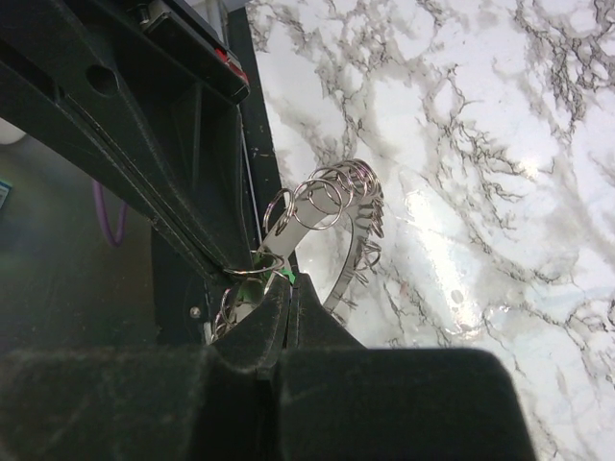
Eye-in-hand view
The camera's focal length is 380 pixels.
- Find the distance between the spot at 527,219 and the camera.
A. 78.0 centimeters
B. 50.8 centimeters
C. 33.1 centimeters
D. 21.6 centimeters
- C
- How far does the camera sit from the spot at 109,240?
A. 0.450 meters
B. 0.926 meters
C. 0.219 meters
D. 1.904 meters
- A
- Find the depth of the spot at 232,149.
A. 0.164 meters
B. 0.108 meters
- A
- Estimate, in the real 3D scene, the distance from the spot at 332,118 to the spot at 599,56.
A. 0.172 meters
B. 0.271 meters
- B
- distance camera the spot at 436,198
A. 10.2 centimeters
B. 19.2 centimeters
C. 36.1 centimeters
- C
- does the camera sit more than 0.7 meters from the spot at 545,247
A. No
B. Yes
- A
